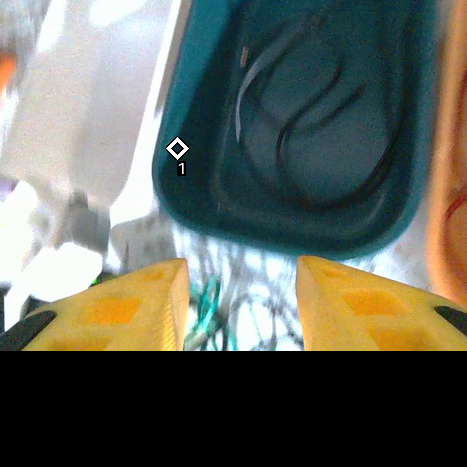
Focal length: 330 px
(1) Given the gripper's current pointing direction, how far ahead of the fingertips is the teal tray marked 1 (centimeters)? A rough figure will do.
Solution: Approx. 15 centimeters
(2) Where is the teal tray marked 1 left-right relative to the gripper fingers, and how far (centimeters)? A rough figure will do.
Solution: 4 centimeters left
